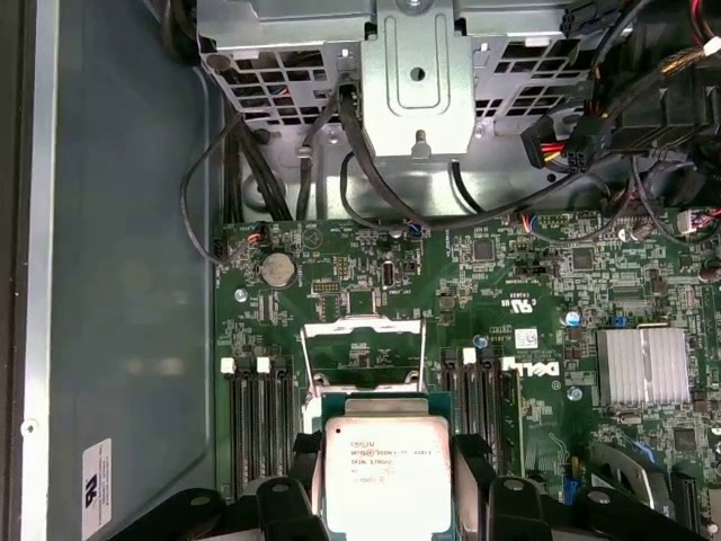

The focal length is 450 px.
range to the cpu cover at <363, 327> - 26cm
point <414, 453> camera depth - 15cm
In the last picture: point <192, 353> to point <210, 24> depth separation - 4cm
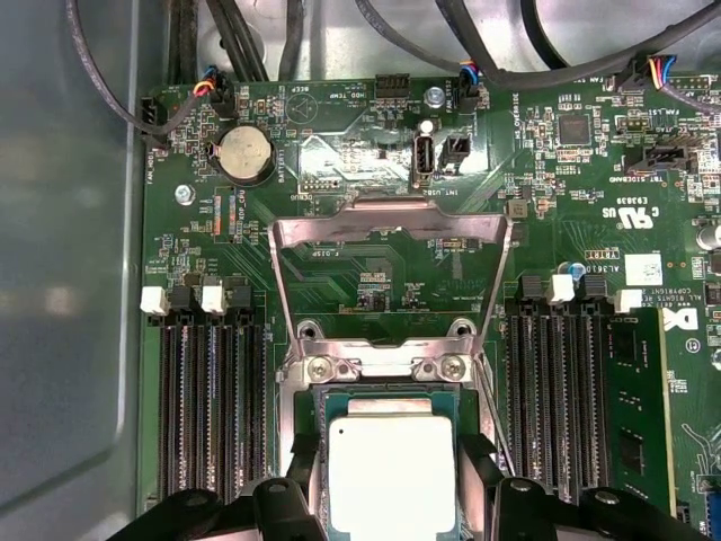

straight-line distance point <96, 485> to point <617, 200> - 20cm
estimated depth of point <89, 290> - 14cm
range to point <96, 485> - 14cm
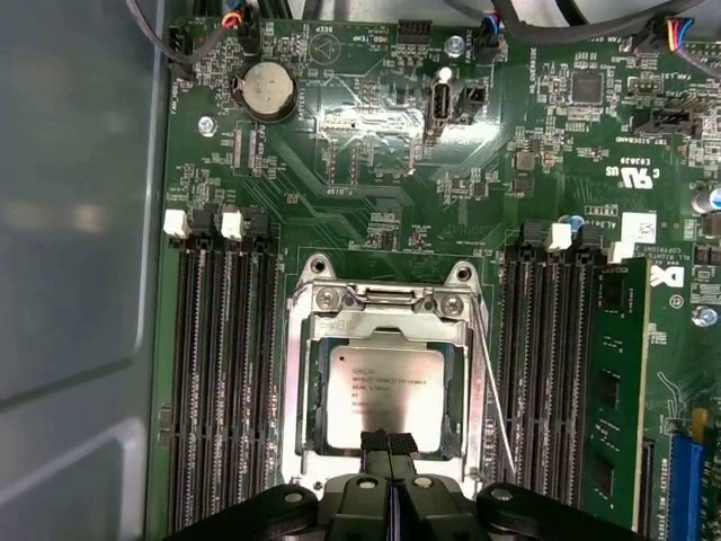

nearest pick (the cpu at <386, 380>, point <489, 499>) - point <489, 499>
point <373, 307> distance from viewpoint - 17cm
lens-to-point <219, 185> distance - 17cm
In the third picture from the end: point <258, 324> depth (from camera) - 27cm
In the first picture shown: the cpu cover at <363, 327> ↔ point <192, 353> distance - 10cm
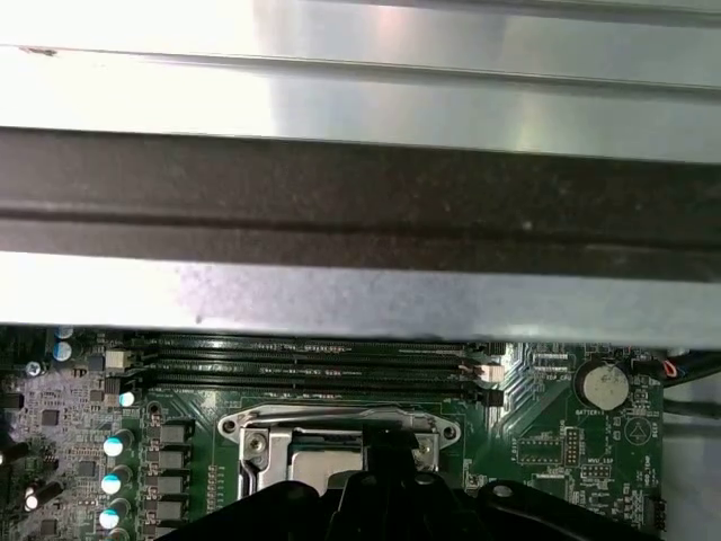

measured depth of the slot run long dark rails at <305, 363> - 19cm
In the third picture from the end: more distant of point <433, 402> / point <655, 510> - point <433, 402>
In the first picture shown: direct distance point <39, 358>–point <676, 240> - 31cm
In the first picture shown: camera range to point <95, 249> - 15cm
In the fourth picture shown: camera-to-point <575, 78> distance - 22cm
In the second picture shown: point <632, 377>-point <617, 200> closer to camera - point <632, 377>
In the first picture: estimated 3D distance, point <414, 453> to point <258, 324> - 15cm
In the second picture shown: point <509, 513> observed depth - 9cm
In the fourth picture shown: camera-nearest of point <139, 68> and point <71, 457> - point <71, 457>
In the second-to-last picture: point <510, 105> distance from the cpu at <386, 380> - 12cm
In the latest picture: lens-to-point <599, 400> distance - 19cm
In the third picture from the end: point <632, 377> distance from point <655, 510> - 5cm
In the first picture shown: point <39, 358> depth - 12cm
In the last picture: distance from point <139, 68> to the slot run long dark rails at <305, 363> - 17cm
